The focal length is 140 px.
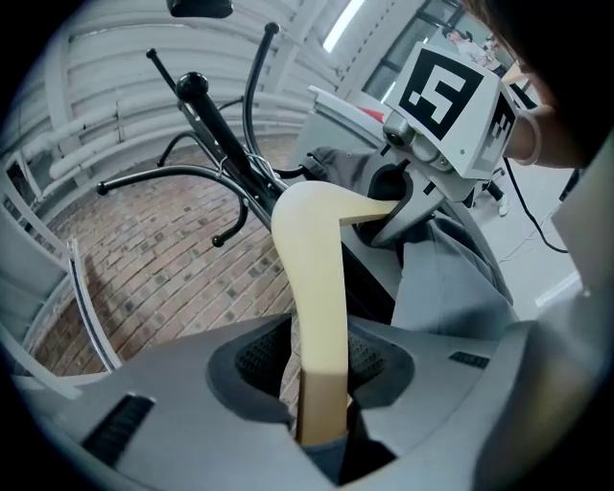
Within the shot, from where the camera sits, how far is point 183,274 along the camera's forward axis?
0.457 meters

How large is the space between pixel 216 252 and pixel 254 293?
24.6cm

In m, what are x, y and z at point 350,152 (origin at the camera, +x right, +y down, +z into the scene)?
(0.058, -0.128, 0.179)

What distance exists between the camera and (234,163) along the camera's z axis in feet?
0.508

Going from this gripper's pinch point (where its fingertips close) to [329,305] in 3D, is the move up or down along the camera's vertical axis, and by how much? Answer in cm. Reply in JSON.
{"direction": "up", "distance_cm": 2.0}

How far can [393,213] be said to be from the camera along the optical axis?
0.136m

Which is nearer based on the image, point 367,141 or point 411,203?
point 411,203

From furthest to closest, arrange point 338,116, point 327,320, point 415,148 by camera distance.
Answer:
point 338,116 > point 415,148 > point 327,320

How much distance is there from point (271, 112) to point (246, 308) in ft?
6.107

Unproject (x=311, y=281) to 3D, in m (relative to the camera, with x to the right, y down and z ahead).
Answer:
(0.001, 0.021, 0.080)

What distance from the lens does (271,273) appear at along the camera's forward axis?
629mm

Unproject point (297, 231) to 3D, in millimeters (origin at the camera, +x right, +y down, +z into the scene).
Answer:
(-7, -8, 90)

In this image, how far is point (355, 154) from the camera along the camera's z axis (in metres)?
0.175

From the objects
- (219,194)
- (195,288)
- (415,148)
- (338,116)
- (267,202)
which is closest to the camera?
(415,148)

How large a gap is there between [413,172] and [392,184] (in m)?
0.042

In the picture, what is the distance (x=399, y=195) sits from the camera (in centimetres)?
16.1

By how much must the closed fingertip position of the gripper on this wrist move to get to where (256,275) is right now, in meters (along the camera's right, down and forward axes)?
(-0.233, 0.082, 0.484)

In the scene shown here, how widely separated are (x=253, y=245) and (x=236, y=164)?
54.9cm

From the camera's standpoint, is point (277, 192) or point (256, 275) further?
point (256, 275)

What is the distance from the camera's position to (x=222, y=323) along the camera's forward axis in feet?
1.441

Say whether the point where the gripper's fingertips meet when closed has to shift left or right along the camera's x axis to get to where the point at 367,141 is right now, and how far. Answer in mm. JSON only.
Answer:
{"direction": "right", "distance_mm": 133}

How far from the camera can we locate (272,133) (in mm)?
1521

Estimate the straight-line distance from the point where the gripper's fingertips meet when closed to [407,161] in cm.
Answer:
15.9

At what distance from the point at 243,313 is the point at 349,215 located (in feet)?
1.815

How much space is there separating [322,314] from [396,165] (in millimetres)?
151

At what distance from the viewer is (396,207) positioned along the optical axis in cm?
13.3

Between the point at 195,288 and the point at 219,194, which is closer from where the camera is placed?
the point at 195,288
